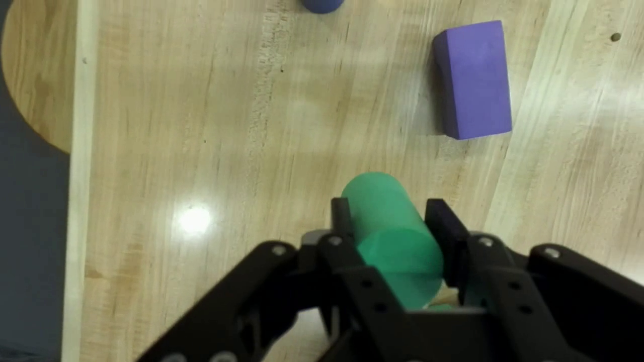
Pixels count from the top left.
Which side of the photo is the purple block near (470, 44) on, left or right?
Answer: right
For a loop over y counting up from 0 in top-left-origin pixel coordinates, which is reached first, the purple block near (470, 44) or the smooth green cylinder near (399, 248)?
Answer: the purple block
